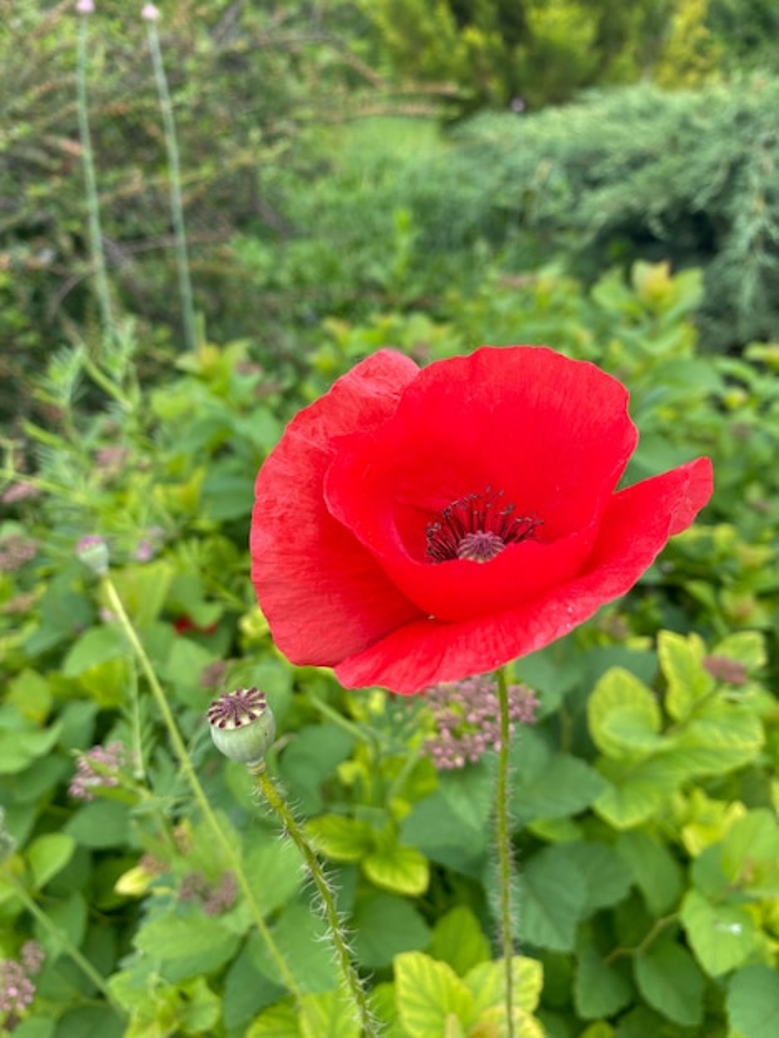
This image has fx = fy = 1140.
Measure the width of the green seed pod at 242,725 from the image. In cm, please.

Best guess: 1.3 centimetres.

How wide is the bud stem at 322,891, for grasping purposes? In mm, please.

Around 2 millimetres across.

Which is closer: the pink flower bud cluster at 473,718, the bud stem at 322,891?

The bud stem is the nearer one.

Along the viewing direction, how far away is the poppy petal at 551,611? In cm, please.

18.4 centimetres from the camera.

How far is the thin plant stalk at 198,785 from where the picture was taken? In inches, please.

10.0 inches, roughly.

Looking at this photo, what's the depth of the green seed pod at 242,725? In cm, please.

It's 19.1 centimetres away.

